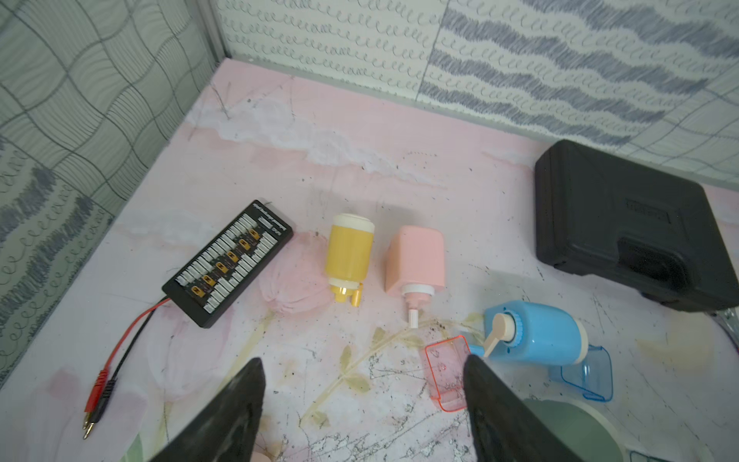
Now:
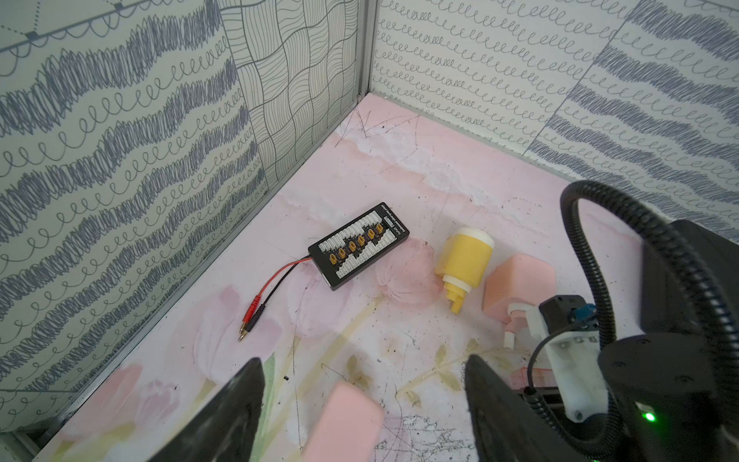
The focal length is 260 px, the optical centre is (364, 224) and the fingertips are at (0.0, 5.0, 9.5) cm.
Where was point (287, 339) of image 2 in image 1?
[155, 410]
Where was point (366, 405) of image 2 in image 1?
out of view
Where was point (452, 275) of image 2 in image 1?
[334, 277]
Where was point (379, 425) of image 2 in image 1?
out of view
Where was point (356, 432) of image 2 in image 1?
out of view
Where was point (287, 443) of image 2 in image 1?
out of view
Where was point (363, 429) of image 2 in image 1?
out of view
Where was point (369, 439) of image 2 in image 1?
out of view
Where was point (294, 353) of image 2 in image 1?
[166, 423]
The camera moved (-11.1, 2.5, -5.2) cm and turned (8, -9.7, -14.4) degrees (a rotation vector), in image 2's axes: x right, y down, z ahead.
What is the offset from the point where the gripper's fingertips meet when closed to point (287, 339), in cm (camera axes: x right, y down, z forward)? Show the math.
In image 1: (155, 410)
Lens distortion: small
Corrected for the turn = (155, 410) rotated by (-8, 9.7, 14.4) degrees = (163, 388)
Parallax in x = 163 − 287 = -124 px
Pixels from centre = 163 − 364 = -201 px
Depth = (focal length × move right − pixels from centre × move ahead) ÷ parallax = (260 × (-11.1) − (-201) × (-5.2)) ÷ (-124) = (-2886 − 1045.2) ÷ (-124) = -3931.2 ÷ (-124) = 31.7 cm
Right of the camera ≈ -9.5 cm
Down from the camera ≈ 13.2 cm
From the fingertips = (right, down, depth) − fingertips = (-9.5, 13.2, 31.7) − (0.0, 5.0, 9.5) = (-9.5, 8.2, 22.2) cm
Between the fingers? no
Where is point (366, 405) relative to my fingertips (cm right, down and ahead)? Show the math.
In image 1: out of view, so can't triangulate
Depth by eye ≈ 23.1 cm
Right of the camera ≈ 0.2 cm
Down from the camera ≈ 15.1 cm
From the fingertips = (right, down, depth) − fingertips = (0.2, 15.1, 23.1) − (0.0, 5.0, 9.5) = (0.2, 10.1, 13.6) cm
Between the fingers? no
